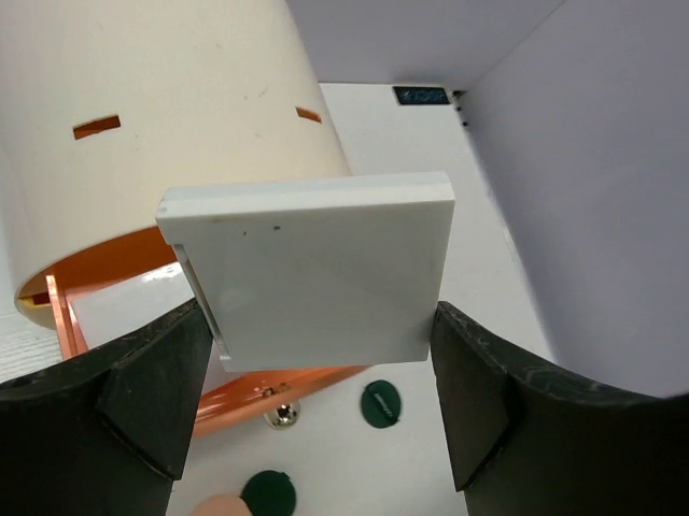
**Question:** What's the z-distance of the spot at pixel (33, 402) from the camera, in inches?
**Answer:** 2.4

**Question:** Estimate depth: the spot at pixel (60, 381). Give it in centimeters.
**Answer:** 7.6

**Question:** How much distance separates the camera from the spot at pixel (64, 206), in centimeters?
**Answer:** 19.5

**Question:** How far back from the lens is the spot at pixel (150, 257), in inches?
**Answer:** 9.3

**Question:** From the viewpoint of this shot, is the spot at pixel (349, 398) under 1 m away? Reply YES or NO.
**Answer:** YES

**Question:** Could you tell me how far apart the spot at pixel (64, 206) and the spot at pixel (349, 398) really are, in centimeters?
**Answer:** 35.5

